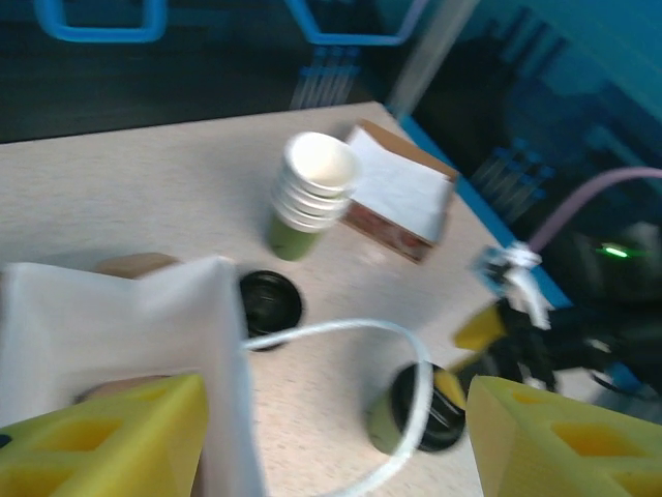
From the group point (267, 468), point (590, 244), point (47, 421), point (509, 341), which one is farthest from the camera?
point (267, 468)

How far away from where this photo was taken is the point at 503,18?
0.72m

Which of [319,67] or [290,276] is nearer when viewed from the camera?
[290,276]

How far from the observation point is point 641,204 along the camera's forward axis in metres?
0.63

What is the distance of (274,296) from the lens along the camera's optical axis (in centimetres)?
49.5

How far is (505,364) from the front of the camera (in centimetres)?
32.8

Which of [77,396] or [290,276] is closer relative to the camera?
[77,396]

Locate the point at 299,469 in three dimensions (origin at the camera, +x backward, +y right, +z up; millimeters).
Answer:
(-431, -34, -239)

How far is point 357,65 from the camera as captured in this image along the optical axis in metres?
0.79

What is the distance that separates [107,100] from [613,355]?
0.67 m

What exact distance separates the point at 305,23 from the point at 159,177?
33.8 centimetres

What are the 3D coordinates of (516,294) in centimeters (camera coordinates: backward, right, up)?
(-35.9, 16.6, -4.2)

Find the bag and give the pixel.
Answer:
(212,352)

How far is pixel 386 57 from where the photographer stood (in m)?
0.81

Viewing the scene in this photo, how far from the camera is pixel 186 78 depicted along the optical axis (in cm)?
61.0

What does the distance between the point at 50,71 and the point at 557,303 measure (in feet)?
2.85

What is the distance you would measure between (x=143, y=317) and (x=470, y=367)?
10.07 inches

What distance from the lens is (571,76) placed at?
0.66 m
